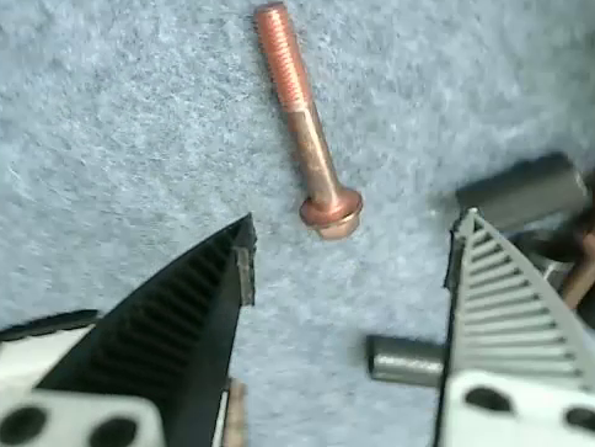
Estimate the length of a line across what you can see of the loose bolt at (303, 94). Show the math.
True span ≈ 7.6 cm
Opposite edges: (280, 2), (339, 238)
Span in pixels = √((339 - 280)² + (238 - 2)²) = 243 px
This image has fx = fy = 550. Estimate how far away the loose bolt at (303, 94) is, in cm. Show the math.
Depth = focal length · true span / span in pixels = 550 · 7.6 / 243 = 17.2 cm
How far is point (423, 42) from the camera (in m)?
0.152
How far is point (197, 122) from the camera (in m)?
0.173
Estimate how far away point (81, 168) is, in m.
0.187
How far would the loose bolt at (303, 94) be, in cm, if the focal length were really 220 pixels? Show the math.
Depth = focal length · true span / span in pixels = 220 · 7.6 / 243 = 6.9 cm
